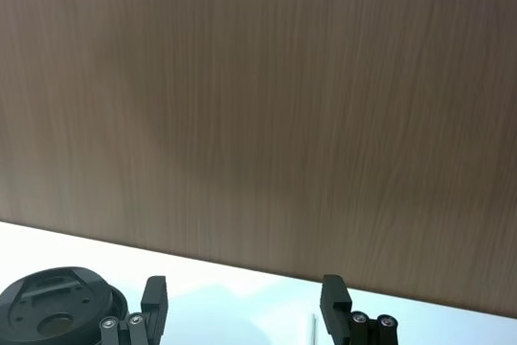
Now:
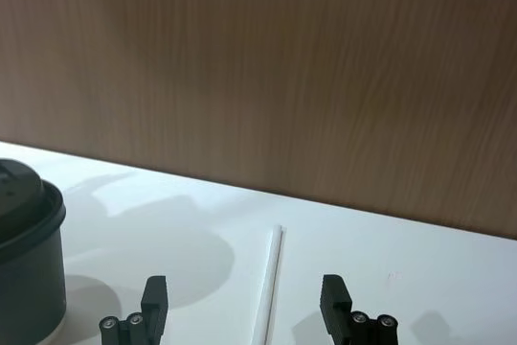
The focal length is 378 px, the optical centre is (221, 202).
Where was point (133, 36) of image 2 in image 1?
[173, 142]
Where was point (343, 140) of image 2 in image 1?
[366, 230]
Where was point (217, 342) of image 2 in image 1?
out of view
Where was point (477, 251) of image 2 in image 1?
[508, 337]
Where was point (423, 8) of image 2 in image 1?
[429, 119]
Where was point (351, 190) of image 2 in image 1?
[377, 276]
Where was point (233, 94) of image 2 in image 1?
[262, 190]
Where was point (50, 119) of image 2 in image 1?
[93, 211]
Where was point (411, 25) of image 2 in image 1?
[420, 133]
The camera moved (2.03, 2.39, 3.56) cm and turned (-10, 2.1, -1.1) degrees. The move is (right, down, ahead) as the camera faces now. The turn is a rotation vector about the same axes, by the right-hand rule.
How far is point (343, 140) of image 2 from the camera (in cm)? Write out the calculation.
In image 1: (366, 230)
Lens distortion: small
With the camera's turn undone = (366, 230) rotated by (10, -2.1, 1.1) degrees = (351, 167)
Parallax in y = 167 - 140 = 27 px
Pixels from centre = 167 - 202 = -35 px
Depth = (focal length * move down - pixels from centre * move ahead) / parallax = (378 * 2.39 - (-35) * 3.56) / 27 = (903.42 - (-124.6)) / 27 = 1028.02 / 27 = 38.1 cm
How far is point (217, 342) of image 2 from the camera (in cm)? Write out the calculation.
In image 1: out of view, so can't triangulate
Estimated depth ≈ 25.6 cm
